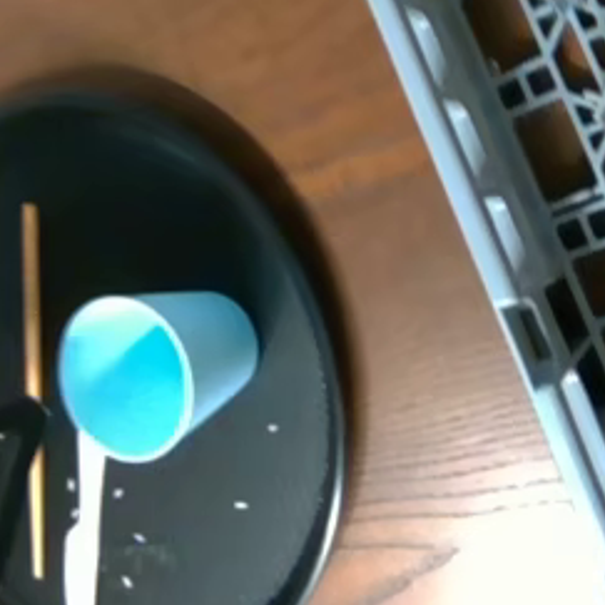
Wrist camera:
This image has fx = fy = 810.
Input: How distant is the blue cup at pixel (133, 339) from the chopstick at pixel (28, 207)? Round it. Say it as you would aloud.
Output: Fifteen centimetres
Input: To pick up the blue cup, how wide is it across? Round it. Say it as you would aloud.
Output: Ten centimetres
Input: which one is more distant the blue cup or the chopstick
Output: The chopstick
